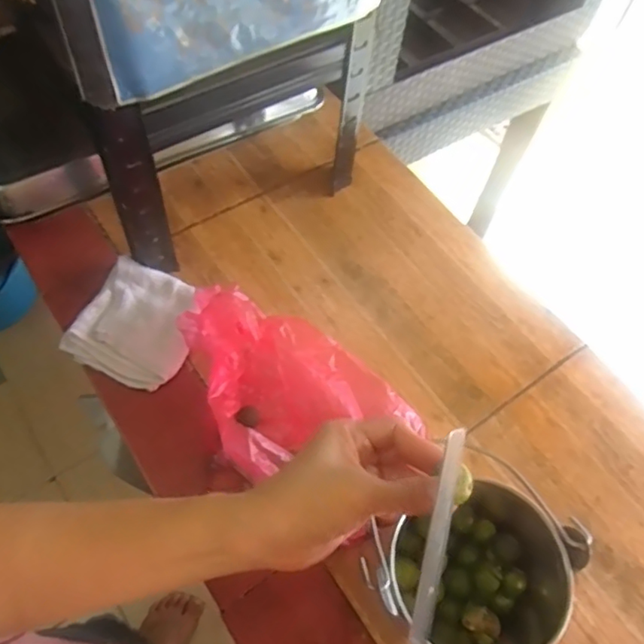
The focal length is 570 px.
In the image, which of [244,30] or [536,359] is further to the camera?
[536,359]

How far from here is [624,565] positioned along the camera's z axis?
0.553 metres

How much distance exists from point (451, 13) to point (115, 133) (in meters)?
0.909

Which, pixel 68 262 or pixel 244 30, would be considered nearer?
pixel 244 30

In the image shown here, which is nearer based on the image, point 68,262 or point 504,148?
point 68,262

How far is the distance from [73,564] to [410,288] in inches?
19.41

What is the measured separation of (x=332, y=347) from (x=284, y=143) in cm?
35.7

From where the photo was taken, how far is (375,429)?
1.219 ft

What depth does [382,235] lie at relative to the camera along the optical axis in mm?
749

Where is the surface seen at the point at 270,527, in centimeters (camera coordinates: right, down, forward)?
(-2.9, 11.6, 32.4)

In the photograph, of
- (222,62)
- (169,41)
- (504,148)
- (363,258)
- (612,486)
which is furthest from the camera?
(504,148)

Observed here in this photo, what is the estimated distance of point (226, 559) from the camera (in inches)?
13.11

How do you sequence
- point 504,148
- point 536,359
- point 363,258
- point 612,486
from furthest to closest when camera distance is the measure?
point 504,148
point 363,258
point 536,359
point 612,486

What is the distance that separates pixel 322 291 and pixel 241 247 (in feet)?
0.381

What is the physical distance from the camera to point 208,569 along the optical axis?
1.102 feet

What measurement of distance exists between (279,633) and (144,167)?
447 millimetres

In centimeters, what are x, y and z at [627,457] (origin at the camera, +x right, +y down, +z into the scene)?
(32.7, 14.5, 61.4)

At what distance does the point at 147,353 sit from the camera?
2.048 feet

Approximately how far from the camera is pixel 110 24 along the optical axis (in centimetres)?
42.0

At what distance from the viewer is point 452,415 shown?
2.061 ft

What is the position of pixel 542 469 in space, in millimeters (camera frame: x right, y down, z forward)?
(230, 153, 599)

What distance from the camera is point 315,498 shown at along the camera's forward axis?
327 mm

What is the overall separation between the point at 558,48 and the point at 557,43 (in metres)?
0.019
